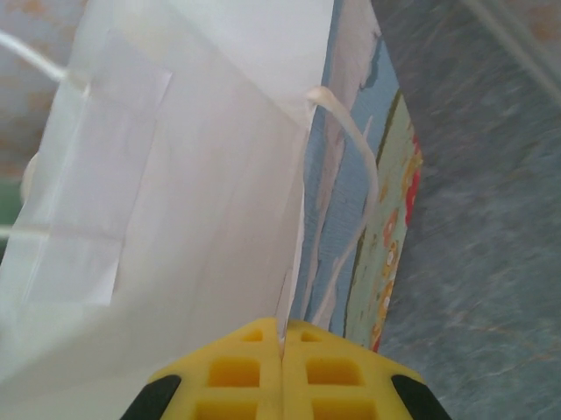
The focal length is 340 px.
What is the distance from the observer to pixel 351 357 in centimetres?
7.0

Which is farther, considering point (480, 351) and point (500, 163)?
point (500, 163)

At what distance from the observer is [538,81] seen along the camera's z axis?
0.39 meters

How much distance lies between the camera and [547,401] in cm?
31.9

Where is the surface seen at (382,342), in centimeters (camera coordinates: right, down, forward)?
(11.1, 15.3, 38.5)

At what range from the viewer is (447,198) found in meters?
0.40

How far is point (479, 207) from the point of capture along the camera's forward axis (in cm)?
38.2

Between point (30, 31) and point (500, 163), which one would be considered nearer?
point (500, 163)

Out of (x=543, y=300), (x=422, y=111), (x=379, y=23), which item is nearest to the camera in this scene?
(x=543, y=300)

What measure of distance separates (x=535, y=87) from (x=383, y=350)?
1.146 feet

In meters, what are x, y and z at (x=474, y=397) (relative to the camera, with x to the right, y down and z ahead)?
(0.191, 0.191, 0.340)

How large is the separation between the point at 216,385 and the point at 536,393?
38.5cm

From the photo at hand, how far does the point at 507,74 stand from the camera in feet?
1.33

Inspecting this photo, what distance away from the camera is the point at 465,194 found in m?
0.39

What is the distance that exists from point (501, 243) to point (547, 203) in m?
0.06

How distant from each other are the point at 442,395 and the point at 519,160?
0.27m

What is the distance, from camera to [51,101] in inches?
24.34

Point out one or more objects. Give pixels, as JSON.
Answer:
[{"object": "white cord handle", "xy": [358, 138]}]
